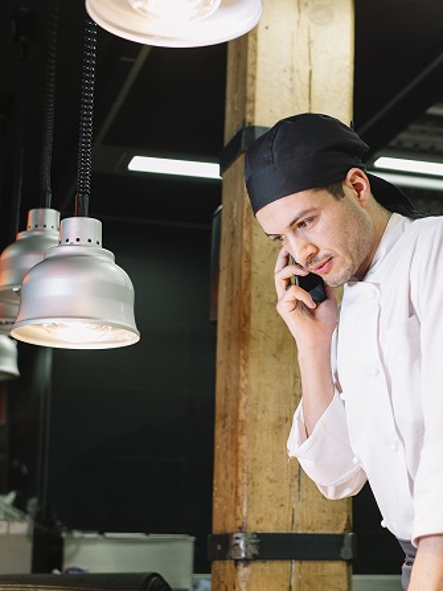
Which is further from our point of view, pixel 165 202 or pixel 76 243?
pixel 165 202

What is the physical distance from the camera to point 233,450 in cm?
272

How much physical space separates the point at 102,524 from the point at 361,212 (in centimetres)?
431

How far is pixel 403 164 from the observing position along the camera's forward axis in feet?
16.5

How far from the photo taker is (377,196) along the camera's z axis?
191cm

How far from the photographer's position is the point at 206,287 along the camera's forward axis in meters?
6.30

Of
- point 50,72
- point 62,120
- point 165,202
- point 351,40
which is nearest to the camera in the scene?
point 351,40

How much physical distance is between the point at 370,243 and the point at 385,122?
2486 mm

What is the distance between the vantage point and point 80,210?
245 cm

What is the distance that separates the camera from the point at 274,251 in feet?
9.09

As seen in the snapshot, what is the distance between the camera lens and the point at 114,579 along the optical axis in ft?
8.03

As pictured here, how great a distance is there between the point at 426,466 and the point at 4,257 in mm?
1862

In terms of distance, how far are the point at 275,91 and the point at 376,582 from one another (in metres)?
3.66

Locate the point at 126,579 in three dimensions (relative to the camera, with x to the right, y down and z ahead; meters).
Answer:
(-0.21, 0.64, 2.42)

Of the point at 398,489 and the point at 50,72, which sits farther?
the point at 50,72

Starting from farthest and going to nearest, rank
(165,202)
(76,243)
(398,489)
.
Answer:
(165,202) → (76,243) → (398,489)

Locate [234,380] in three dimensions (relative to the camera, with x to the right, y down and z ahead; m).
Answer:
(0.03, 0.22, 2.73)

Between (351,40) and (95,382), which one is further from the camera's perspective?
(95,382)

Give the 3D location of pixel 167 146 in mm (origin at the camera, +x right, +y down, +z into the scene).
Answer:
(-235, -649, 4719)

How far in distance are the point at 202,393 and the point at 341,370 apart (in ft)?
14.2

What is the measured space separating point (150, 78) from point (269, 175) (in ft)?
7.32

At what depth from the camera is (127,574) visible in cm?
250

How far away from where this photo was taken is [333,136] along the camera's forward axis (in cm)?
183
